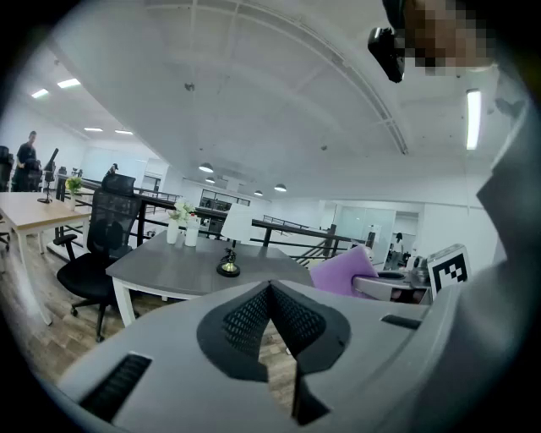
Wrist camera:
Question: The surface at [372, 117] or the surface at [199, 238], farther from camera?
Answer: The surface at [372, 117]

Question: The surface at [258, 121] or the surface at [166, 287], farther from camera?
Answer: The surface at [258, 121]

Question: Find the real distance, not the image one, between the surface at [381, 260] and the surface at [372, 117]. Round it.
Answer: 15 feet

